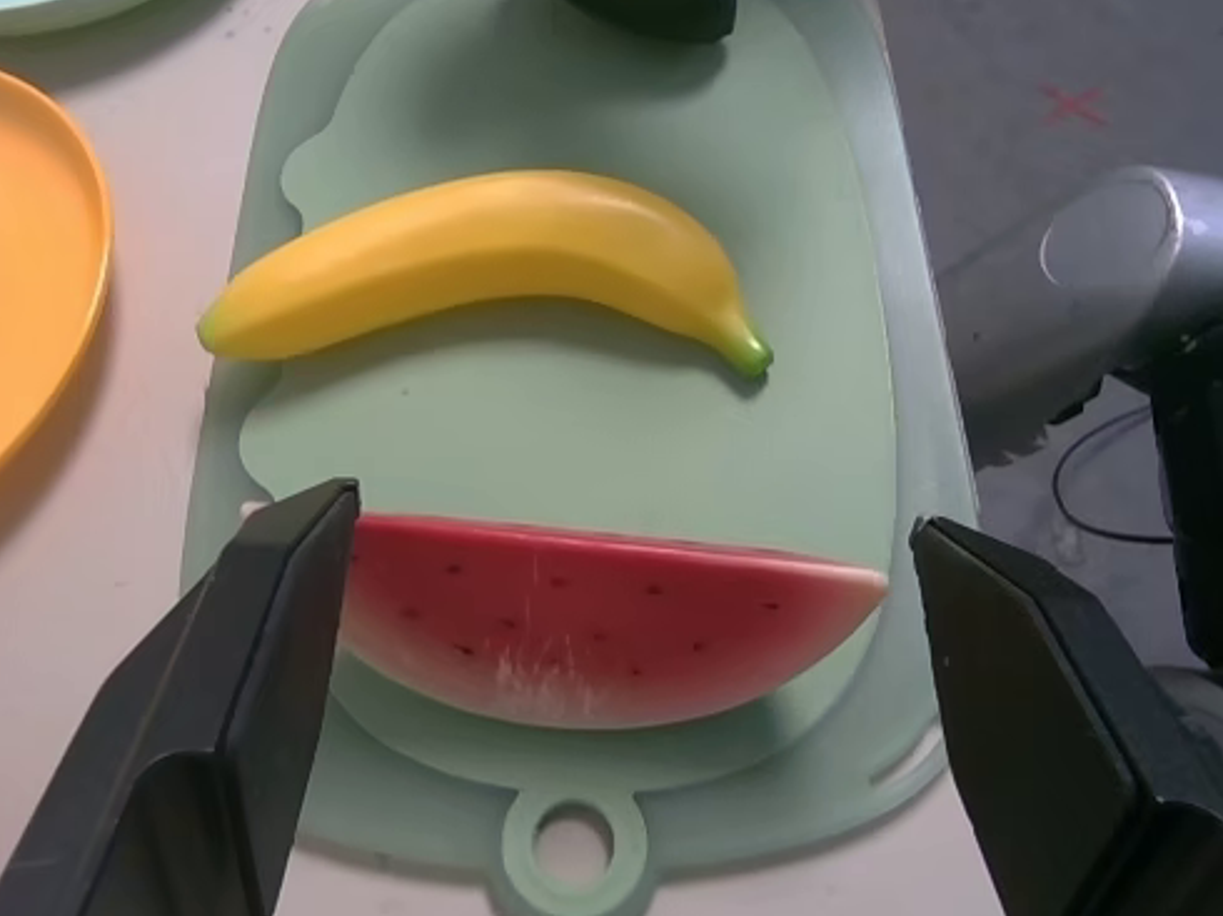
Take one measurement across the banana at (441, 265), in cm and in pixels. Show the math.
True span ≈ 12.8 cm
Edge pixels: (258, 259), (734, 276)
Span in the image = √((734 − 258)² + (276 − 259)²) = 476 px
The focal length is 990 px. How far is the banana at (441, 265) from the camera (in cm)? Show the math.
Distance from the camera = focal length × true span / span in the image = 990 × 12.8 / 476 = 26.6 cm
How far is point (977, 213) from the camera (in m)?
1.493
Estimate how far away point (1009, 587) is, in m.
0.102
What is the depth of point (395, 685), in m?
0.234
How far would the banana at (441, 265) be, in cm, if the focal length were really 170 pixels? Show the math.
Distance from the camera = focal length × true span / span in the image = 170 × 12.8 / 476 = 4.6 cm
